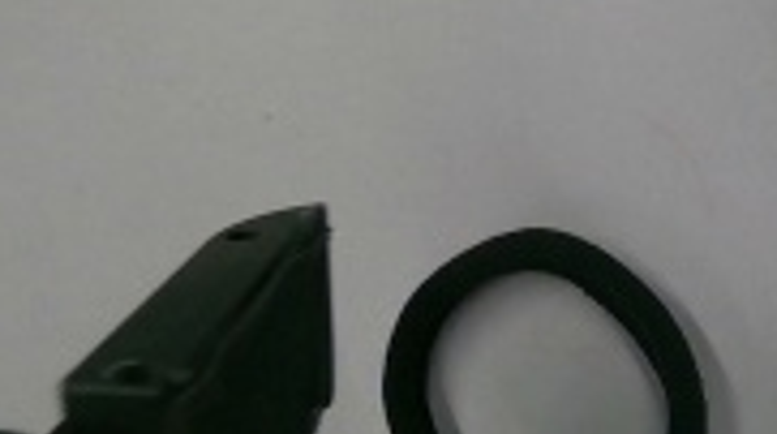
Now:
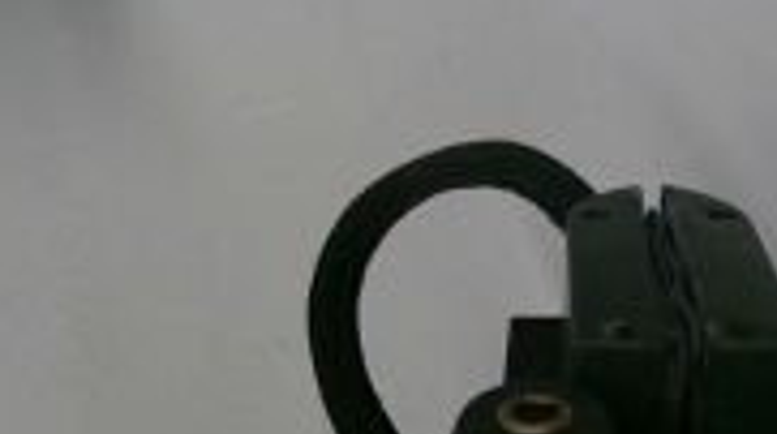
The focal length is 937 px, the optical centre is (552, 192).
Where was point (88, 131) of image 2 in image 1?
out of view
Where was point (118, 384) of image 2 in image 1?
out of view
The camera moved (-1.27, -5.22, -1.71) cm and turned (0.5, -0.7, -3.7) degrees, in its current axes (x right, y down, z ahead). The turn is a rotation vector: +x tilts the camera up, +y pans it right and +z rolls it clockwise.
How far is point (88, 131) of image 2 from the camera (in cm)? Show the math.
Same point in image 1: out of view, so can't triangulate
Depth by eye ≈ 22.2 cm
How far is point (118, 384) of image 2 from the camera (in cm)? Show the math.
Same point in image 1: out of view, so can't triangulate
Depth by eye ≈ 19.5 cm
